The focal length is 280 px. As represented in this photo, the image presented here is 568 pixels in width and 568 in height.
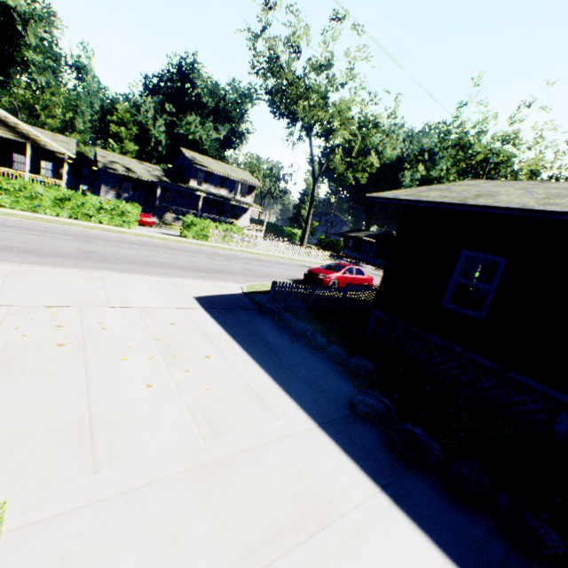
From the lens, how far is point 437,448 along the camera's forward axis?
14.3ft

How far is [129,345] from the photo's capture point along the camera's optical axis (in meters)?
5.73

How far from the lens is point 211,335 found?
23.4 ft

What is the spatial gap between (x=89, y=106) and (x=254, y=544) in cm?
10182

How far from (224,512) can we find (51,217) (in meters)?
21.0

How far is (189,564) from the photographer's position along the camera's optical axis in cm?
251

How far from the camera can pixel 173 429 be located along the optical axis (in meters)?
3.92

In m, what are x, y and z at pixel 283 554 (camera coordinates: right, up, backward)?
(0.00, -2.63, -2.76)

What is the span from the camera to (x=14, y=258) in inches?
355

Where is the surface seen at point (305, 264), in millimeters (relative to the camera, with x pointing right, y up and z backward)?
(2050, 1799, -26781)

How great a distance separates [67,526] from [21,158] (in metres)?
46.7

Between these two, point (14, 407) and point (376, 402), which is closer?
point (14, 407)

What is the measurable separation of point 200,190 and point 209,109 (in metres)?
25.2

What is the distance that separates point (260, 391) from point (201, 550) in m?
2.71

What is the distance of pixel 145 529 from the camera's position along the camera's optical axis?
269 cm

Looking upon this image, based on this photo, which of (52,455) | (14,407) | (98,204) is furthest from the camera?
(98,204)

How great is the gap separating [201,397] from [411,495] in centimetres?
335

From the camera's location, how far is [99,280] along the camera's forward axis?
8.82 m

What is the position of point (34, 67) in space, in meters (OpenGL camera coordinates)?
(-37.72, 32.63, -42.88)

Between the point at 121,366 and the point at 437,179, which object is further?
the point at 437,179

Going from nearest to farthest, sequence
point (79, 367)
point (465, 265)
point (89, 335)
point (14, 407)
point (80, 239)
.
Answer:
point (14, 407), point (79, 367), point (89, 335), point (465, 265), point (80, 239)

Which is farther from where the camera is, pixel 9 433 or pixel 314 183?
pixel 314 183

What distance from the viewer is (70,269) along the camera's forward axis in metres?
9.27
